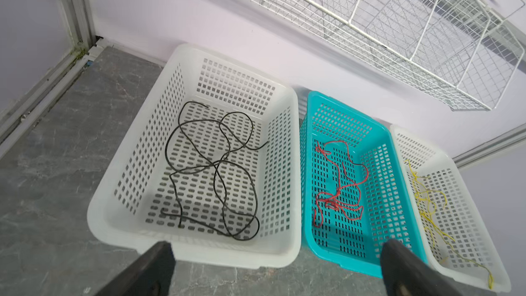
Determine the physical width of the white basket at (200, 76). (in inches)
Maybe 10.4 in.
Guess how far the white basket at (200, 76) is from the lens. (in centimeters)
46.3 cm from the camera.
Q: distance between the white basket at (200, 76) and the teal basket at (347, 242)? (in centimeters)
The distance is about 46.5 cm.
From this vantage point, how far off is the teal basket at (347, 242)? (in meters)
Depth: 0.460 m.
